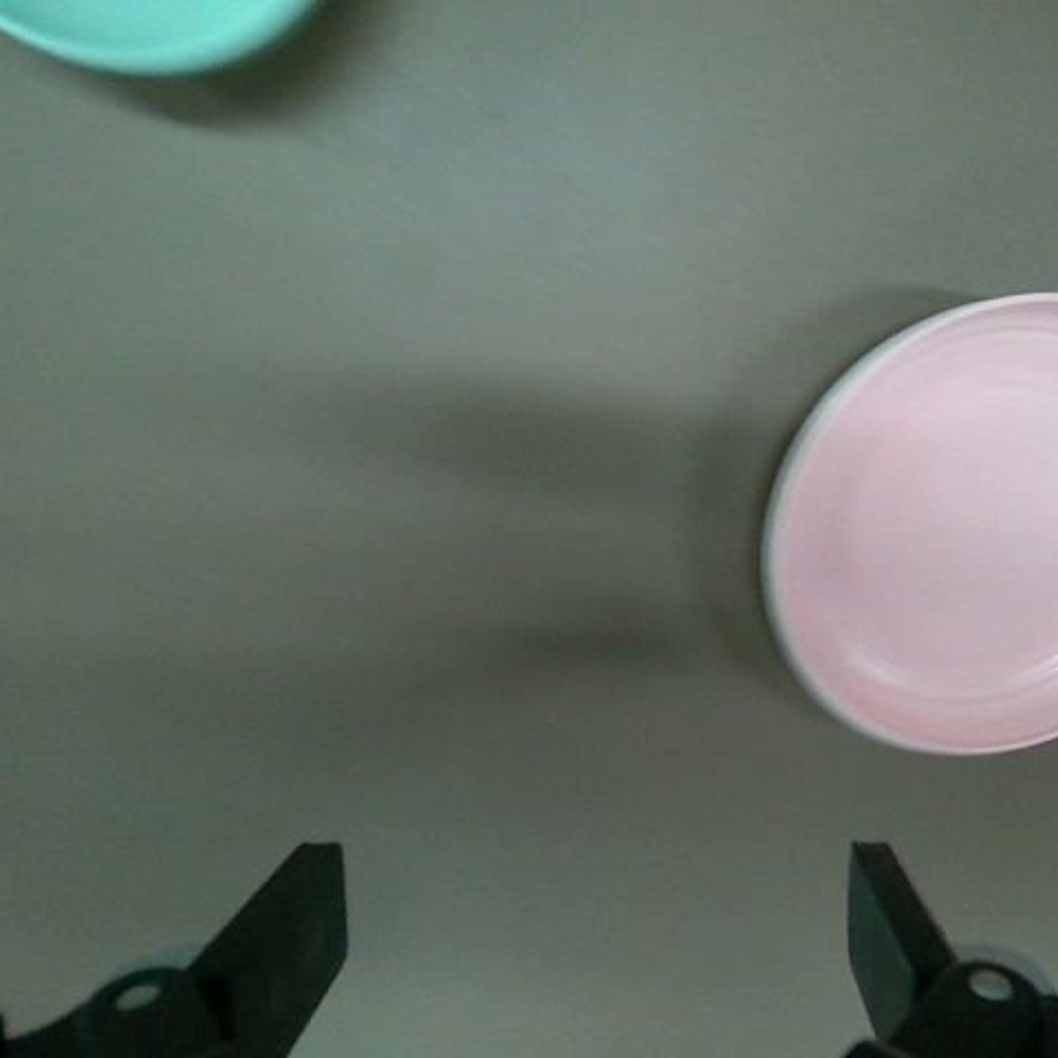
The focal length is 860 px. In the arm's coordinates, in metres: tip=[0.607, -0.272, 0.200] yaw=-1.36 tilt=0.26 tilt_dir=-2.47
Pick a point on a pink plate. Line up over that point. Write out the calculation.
Pink plate: pixel (1006, 516)
Spot straight below the gripper: (568, 538)
Error right in the image ~ 0.187 m
Error up in the image ~ 0.000 m
Image right, in the arm's axes = (cos(yaw), sin(yaw)) = (cos(-1.36), sin(-1.36)) = (0.209, -0.978)
Image up, in the arm's axes = (-sin(yaw), cos(yaw)) = (0.978, 0.209)
Move = error right * image right + error up * image up = 0.187 * (0.209, -0.978) + 0.000 * (0.978, 0.209) = (0.039, -0.183) m
Target = tip + move = (0.607, -0.272) + (0.039, -0.183) = (0.646, -0.455) m
Distance to move = sqrt(0.039**2 + (-0.183)**2) = 0.187 m
Lined up already (within 0.02 m)? 0.187 >= 0.02, so no
